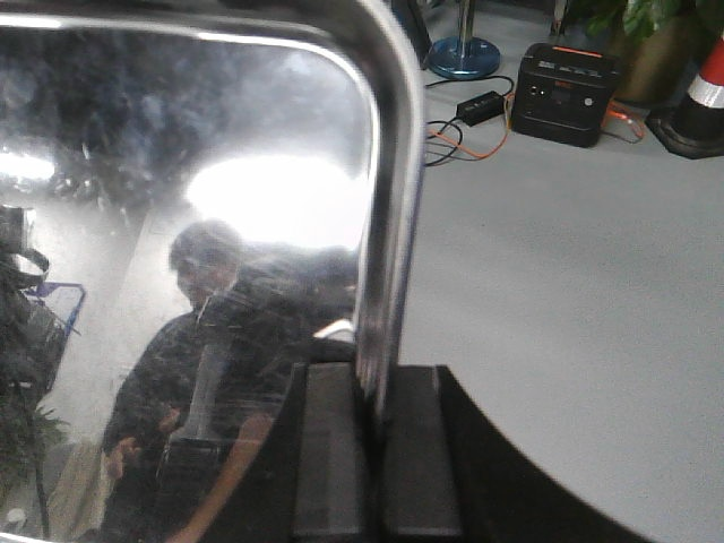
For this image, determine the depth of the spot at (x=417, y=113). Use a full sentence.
The range from the camera to the spot at (x=417, y=113) is 0.140 m.

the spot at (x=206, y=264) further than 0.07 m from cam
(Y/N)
Y

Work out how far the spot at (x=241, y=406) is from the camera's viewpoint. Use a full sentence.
The distance between the lens and the spot at (x=241, y=406) is 0.141 m.

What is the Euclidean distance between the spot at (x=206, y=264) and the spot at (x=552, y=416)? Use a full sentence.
The distance of the spot at (x=206, y=264) from the spot at (x=552, y=416) is about 1.092 m.

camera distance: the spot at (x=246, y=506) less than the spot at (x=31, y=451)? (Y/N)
Y

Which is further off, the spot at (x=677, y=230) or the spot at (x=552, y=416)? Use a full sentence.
Of the spot at (x=677, y=230) and the spot at (x=552, y=416), the one sitting further away is the spot at (x=677, y=230).

